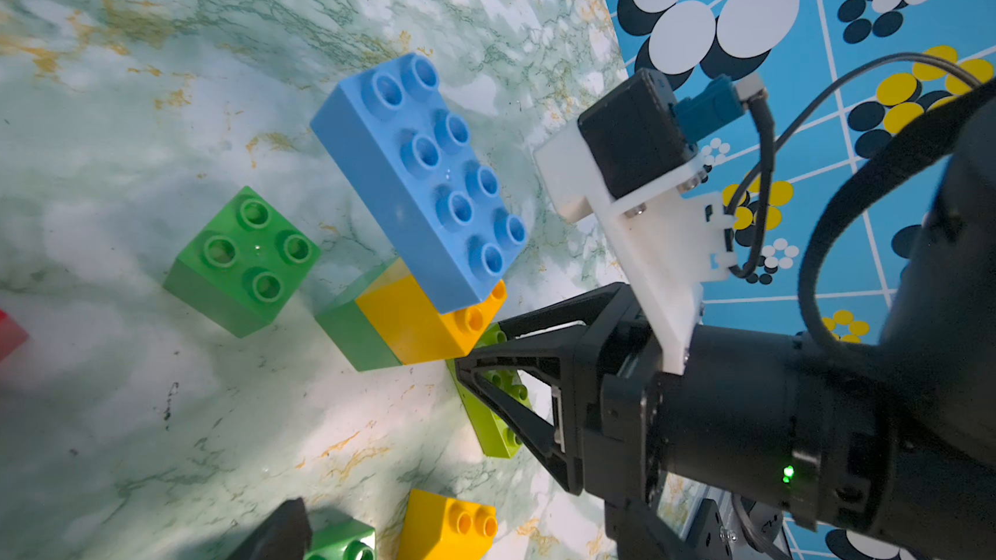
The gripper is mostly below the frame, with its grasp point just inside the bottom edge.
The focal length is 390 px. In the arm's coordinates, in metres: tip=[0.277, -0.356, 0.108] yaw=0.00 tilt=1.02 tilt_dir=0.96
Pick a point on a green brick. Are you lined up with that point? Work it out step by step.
Green brick: at (235, 274)
Spot straight below the gripper: (301, 486)
Error right in the picture ≈ -0.045 m
Error up in the picture ≈ 0.064 m
Picture right, in the arm's axes = (cos(yaw), sin(yaw)) = (cos(0.00), sin(0.00)) = (1.000, 0.000)
Picture up, in the arm's axes = (-sin(yaw), cos(yaw)) = (0.000, 1.000)
Move = error right × picture right + error up × picture up = -0.045 × (1.000, 0.000) + 0.064 × (0.000, 1.000) = (-0.045, 0.064) m
Goal = tip + move = (0.277, -0.356) + (-0.045, 0.064) = (0.232, -0.292) m
Length of the move = √((-0.045)² + 0.064²) = 0.078 m
Lined up (within 0.02 m)? 0.078 ≥ 0.02, so no
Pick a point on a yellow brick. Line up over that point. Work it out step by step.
Yellow brick: at (449, 529)
Spot straight below the gripper: (301, 486)
Error right in the picture ≈ 0.054 m
Error up in the picture ≈ -0.018 m
Picture right, in the arm's axes = (cos(yaw), sin(yaw)) = (cos(0.00), sin(0.00)) = (1.000, 0.000)
Picture up, in the arm's axes = (-sin(yaw), cos(yaw)) = (0.000, 1.000)
Move = error right × picture right + error up × picture up = 0.054 × (1.000, 0.000) + (-0.018) × (0.000, 1.000) = (0.054, -0.018) m
Goal = tip + move = (0.277, -0.356) + (0.054, -0.018) = (0.331, -0.374) m
Length of the move = √(0.054² + (-0.018)²) = 0.057 m
Lined up to begin with (within 0.02 m)? 0.057 ≥ 0.02, so no
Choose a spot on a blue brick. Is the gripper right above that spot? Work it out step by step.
Blue brick: at (387, 128)
Spot straight below the gripper: (301, 486)
Error right in the picture ≈ -0.029 m (measured in the arm's xy plane; from this camera angle, the point appears right of the landing spot)
Error up in the picture ≈ 0.088 m
Picture right, in the arm's axes = (cos(yaw), sin(yaw)) = (cos(0.00), sin(0.00)) = (1.000, 0.000)
Picture up, in the arm's axes = (-sin(yaw), cos(yaw)) = (0.000, 1.000)
Move = error right × picture right + error up × picture up = -0.029 × (1.000, 0.000) + 0.088 × (0.000, 1.000) = (-0.029, 0.088) m
Goal = tip + move = (0.277, -0.356) + (-0.029, 0.088) = (0.248, -0.268) m
Length of the move = √((-0.029)² + 0.088²) = 0.093 m
Lined up (within 0.02 m)? 0.093 ≥ 0.02, so no
